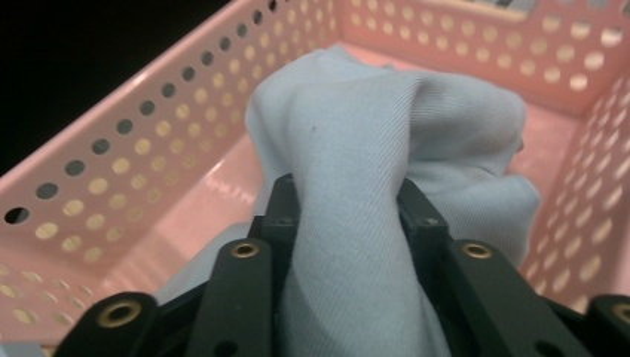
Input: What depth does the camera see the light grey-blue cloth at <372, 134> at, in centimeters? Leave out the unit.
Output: 8.6
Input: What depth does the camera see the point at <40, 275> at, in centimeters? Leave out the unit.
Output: 15.0
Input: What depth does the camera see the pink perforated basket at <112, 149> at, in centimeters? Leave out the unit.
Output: 16.5
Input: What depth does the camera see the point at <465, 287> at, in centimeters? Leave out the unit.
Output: 6.2
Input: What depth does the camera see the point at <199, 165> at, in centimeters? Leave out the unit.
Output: 21.9
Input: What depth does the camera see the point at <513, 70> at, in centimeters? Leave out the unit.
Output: 22.2
